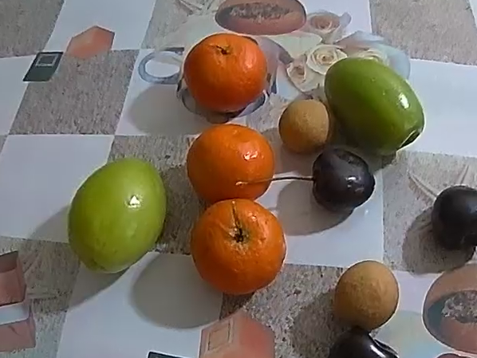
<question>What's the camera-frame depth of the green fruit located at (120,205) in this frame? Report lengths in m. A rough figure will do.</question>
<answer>Looks like 0.19m.</answer>
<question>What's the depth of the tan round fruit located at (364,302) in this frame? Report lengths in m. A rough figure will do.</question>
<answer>Looks like 0.17m.</answer>
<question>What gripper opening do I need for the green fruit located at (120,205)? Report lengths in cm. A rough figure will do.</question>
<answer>Approximately 4cm.</answer>
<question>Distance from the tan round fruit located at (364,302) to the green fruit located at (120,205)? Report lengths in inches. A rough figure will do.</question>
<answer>roughly 4in</answer>
